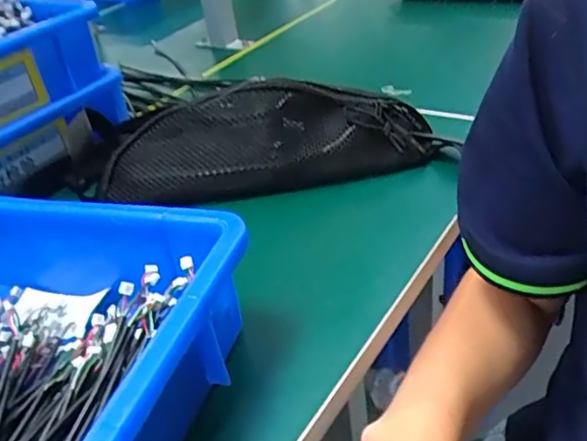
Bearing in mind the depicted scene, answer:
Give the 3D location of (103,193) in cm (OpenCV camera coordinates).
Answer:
(-16.5, -2.3, 49.7)

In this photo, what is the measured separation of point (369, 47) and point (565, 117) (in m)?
0.774

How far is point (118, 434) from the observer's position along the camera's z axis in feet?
0.833

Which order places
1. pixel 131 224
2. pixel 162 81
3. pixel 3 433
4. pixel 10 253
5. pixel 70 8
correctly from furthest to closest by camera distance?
pixel 162 81
pixel 70 8
pixel 10 253
pixel 131 224
pixel 3 433

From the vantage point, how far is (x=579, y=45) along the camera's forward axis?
0.804 ft

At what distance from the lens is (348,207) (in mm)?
455

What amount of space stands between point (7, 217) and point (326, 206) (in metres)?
0.231

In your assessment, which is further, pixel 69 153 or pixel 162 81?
pixel 162 81

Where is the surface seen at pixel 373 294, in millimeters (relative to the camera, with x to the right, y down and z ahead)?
(52, 48, 372)

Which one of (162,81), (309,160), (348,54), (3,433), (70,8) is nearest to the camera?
(3,433)

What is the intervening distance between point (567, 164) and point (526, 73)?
0.049 meters

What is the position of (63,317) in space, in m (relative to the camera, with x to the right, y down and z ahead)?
(-0.155, 0.065, 0.386)

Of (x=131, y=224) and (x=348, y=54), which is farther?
(x=348, y=54)

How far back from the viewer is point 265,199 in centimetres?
47.2

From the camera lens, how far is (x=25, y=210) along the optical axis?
0.371 meters

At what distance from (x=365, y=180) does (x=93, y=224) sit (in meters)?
0.218

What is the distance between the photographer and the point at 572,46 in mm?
248

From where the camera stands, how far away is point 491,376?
33.7cm

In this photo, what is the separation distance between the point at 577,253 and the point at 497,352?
82 mm

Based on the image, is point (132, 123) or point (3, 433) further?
point (132, 123)

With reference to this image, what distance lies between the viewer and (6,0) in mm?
601

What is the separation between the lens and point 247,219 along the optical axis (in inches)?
18.24

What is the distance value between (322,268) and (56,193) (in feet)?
0.932
